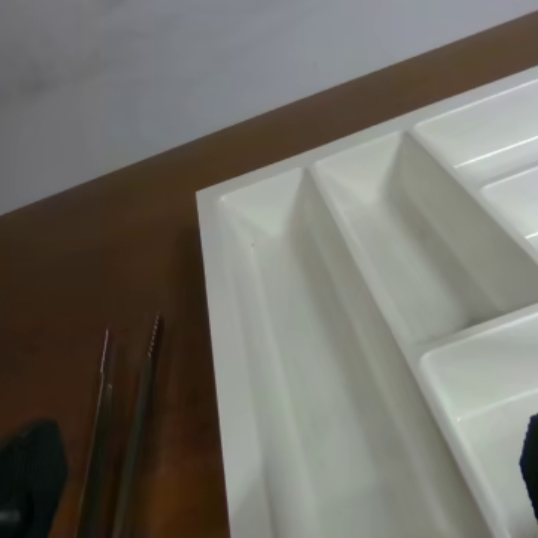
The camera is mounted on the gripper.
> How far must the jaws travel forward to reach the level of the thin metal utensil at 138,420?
approx. 15.9 cm
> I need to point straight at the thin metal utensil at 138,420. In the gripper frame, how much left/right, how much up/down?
left by 9.8 cm, down by 14.4 cm
